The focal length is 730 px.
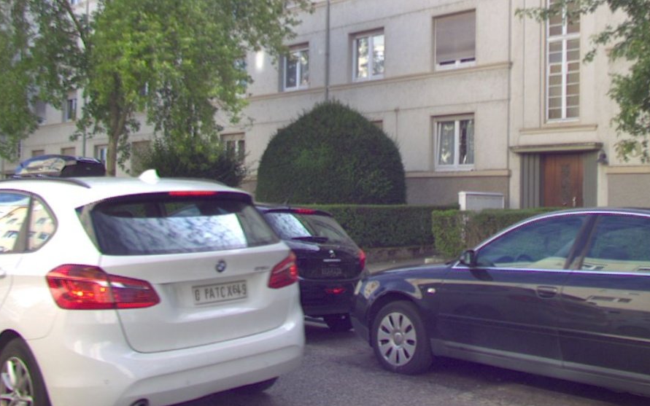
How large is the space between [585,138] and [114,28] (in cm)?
1199

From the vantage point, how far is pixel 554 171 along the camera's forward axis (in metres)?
19.9

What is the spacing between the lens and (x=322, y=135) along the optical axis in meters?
17.6

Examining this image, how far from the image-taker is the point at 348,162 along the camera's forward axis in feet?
56.8

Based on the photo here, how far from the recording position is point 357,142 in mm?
17575

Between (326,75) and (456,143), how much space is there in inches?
233

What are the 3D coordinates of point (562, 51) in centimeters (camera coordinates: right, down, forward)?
(654, -405, 1955)

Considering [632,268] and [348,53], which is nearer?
[632,268]

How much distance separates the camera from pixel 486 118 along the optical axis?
68.2ft

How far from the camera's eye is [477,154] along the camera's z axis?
20975 millimetres

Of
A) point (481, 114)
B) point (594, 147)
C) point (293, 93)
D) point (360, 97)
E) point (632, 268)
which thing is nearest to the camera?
point (632, 268)

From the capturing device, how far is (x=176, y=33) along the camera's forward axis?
1631 cm

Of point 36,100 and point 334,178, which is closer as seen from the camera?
point 334,178

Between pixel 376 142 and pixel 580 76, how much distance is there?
5.93 meters

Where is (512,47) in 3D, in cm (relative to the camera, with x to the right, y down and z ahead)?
(533, -429, 2027)

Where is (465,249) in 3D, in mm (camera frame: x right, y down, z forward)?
(1088, 348, 5587)

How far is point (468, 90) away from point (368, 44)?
458 cm

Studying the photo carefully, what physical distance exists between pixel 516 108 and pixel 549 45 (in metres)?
1.95

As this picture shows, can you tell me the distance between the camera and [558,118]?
1969 cm

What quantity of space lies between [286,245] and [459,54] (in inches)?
726

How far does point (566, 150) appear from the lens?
19346 mm

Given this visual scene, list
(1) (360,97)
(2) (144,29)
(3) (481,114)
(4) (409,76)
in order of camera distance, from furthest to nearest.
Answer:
1. (1) (360,97)
2. (4) (409,76)
3. (3) (481,114)
4. (2) (144,29)

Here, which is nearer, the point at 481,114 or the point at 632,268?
the point at 632,268
